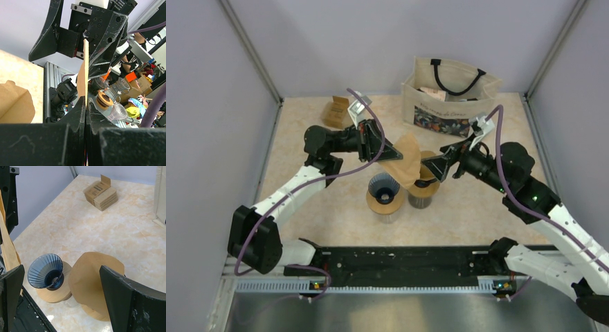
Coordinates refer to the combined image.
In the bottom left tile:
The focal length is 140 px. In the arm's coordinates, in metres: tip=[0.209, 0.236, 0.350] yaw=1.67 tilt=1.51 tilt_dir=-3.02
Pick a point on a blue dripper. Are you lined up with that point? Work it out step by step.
Blue dripper: at (46, 271)
Going straight down, the gripper lands at: (88, 298)
Gap right in the image: about -0.126 m
Gap up in the image: about 0.106 m
Image right, in the arm's axes = (cos(yaw), sin(yaw)) = (cos(1.67), sin(1.67)) = (-0.099, 0.995)
Image up, in the arm's axes = (-sin(yaw), cos(yaw)) = (-0.995, -0.099)
Move = gap right * image right + gap up * image up = -0.126 * (-0.099, 0.995) + 0.106 * (-0.995, -0.099) = (-0.093, -0.136) m
Goal = tip + move = (0.209, 0.236) + (-0.093, -0.136) = (0.116, 0.100) m
Length of the move = sqrt((-0.093)^2 + (-0.136)^2) = 0.165 m
Lined up (within 0.02 m)? 0.165 >= 0.02, so no
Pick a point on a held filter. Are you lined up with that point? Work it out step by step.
Held filter: at (6, 243)
Going straight down, the gripper lands at: (88, 298)
Gap right in the image: about -0.066 m
Gap up in the image: about 0.036 m
Image right, in the arm's axes = (cos(yaw), sin(yaw)) = (cos(1.67), sin(1.67)) = (-0.099, 0.995)
Image up, in the arm's axes = (-sin(yaw), cos(yaw)) = (-0.995, -0.099)
Move = gap right * image right + gap up * image up = -0.066 * (-0.099, 0.995) + 0.036 * (-0.995, -0.099) = (-0.029, -0.069) m
Goal = tip + move = (0.209, 0.236) + (-0.029, -0.069) = (0.180, 0.167) m
Length of the move = sqrt((-0.029)^2 + (-0.069)^2) = 0.075 m
Lined up (within 0.02 m)? 0.075 >= 0.02, so no
